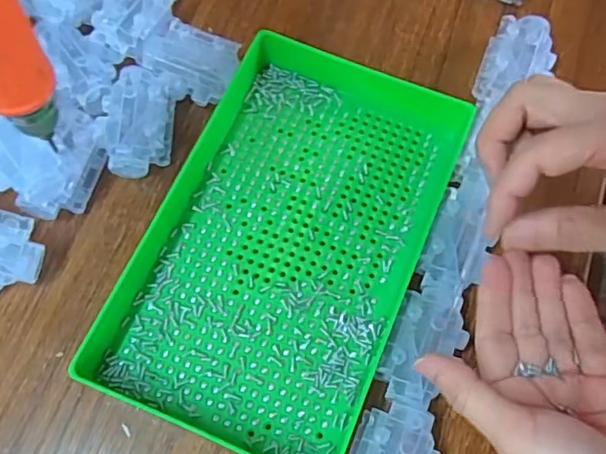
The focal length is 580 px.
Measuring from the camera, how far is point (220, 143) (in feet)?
1.24

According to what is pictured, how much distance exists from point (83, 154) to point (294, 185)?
0.13 meters

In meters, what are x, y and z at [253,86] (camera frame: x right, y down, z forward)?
(-0.034, -0.094, 0.396)

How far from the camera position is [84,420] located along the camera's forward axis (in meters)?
0.32

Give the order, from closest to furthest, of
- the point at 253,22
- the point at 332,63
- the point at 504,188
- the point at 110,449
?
the point at 504,188
the point at 110,449
the point at 332,63
the point at 253,22

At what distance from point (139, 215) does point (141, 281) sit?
0.170ft

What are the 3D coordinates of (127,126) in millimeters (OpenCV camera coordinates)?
(-110, -62, 367)

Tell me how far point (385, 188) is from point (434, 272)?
6.7cm

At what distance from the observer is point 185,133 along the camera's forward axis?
39.9cm

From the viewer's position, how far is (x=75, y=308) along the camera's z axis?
0.34m

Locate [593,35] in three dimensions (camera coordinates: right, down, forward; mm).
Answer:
(215, -140, 442)

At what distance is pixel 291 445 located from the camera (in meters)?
0.31

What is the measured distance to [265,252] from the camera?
350 millimetres

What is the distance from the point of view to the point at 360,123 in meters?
0.39

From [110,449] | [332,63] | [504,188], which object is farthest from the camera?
[332,63]

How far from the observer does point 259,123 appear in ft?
1.27

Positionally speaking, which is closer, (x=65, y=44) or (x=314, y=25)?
(x=65, y=44)

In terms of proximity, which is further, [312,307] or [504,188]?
[312,307]

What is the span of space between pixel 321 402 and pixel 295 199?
0.13 m

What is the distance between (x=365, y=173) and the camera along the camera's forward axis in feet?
1.23

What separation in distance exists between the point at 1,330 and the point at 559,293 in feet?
1.03

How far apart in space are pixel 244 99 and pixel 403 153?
0.11 meters

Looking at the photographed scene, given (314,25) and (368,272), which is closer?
(368,272)
